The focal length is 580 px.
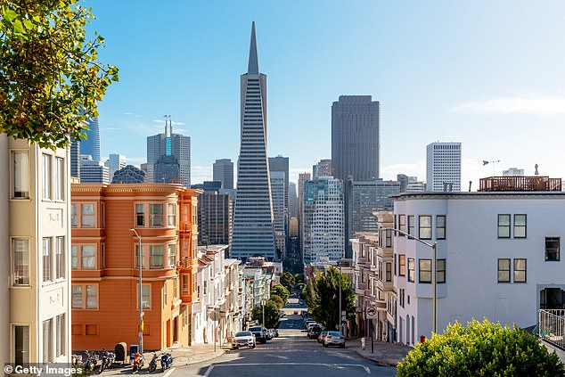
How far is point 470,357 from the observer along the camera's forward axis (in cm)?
1722

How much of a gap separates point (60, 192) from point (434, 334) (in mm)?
13814

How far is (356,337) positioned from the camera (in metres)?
67.9

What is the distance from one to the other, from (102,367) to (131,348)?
9.78 ft

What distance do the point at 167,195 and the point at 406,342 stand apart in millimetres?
20597

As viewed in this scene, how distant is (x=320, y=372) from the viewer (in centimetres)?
3088

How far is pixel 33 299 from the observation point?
17531mm

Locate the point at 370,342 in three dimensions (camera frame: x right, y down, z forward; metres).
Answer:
(7.12, 12.51, 46.91)

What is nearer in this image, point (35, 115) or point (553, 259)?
point (35, 115)

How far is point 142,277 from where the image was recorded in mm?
38406

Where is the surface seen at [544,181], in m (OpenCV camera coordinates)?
(18.47, -0.50, 40.81)

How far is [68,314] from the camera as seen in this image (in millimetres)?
19984

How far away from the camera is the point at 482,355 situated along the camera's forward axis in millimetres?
17156

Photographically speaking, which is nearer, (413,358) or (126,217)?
(413,358)

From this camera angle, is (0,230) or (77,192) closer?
(0,230)

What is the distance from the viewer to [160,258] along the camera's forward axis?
39.2 meters

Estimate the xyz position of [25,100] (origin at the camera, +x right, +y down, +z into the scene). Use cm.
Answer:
(-554, -190, 1245)

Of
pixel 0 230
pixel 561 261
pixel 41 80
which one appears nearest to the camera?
pixel 41 80

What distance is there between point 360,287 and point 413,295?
26133 millimetres

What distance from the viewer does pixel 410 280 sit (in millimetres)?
40312

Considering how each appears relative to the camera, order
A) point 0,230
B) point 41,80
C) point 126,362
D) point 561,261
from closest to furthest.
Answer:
1. point 41,80
2. point 0,230
3. point 126,362
4. point 561,261

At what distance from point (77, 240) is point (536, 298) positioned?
102 ft

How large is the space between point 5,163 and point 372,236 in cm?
4861
